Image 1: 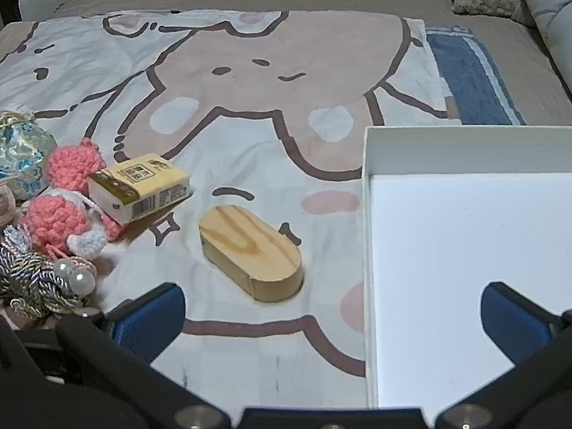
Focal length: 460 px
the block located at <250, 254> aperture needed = 5.0 centimetres
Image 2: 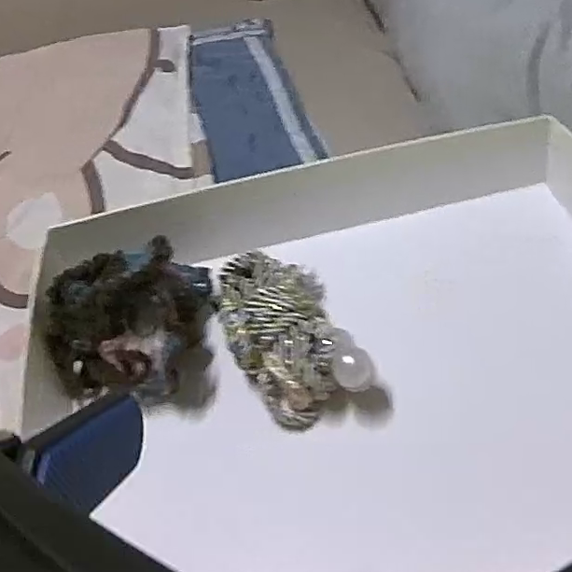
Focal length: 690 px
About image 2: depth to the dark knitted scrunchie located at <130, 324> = 32.0 centimetres
